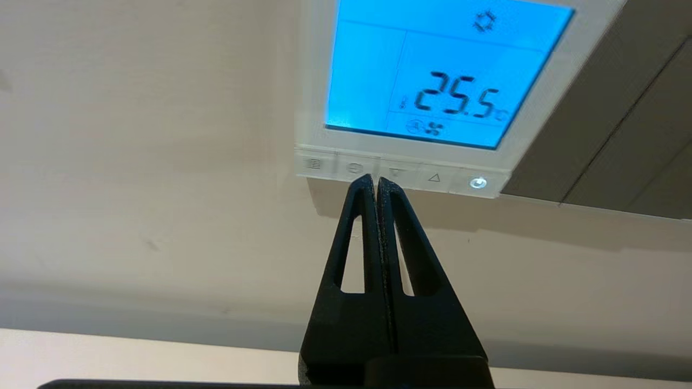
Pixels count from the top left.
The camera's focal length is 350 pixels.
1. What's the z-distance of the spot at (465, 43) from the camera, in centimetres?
~10.6 cm.
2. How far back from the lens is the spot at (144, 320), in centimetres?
~28.3 cm.
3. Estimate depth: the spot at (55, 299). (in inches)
~10.6 in.
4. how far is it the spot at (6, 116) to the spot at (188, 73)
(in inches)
~3.5 in.
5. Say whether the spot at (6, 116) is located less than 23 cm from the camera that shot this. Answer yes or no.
Yes.
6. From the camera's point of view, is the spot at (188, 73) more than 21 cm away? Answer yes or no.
No.
